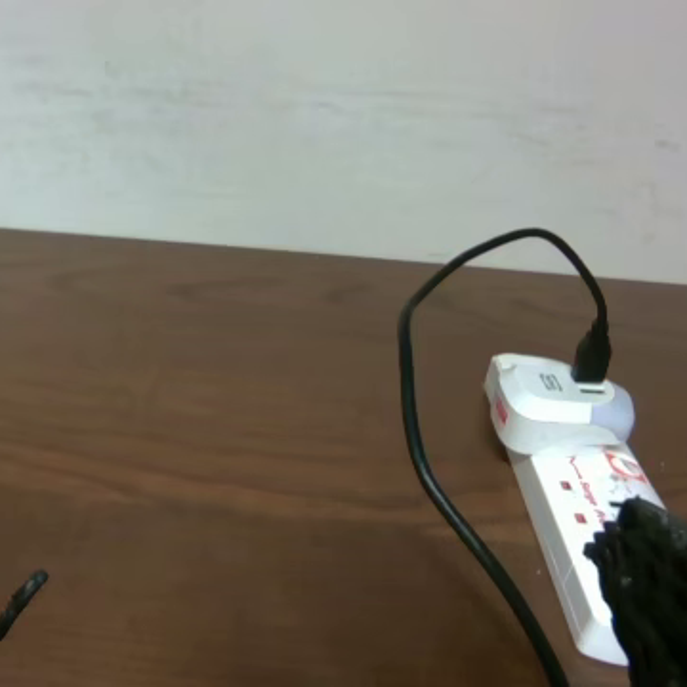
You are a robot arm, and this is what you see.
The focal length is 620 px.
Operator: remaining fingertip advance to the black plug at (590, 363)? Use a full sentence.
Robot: Along the tool axis, the black plug at (590, 363) sits beyond the tool tip by 23.0 cm.
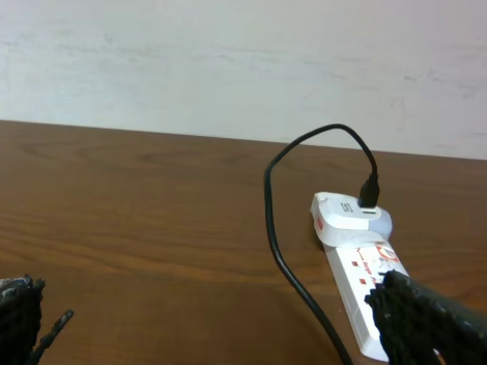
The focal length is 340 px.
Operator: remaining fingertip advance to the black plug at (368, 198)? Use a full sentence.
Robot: Along the tool axis, the black plug at (368, 198) sits beyond the tool tip by 23.0 cm.
